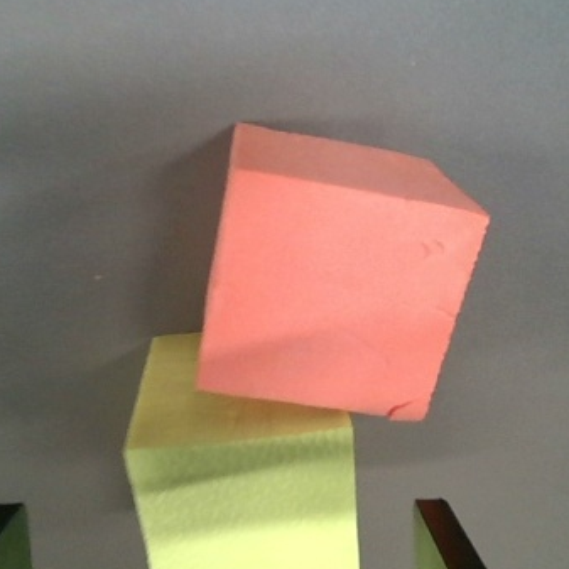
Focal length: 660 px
Question: With 2 cm more along my pointing direction, would I still be short of the block @ (240, 482)?
(A) No (B) Yes
Answer: (A) No

Question: what's the in-plane offset to the block @ (240, 482) from the tool tip's line
[centimetres]
Answer: 0.4 cm right / 0.4 cm up

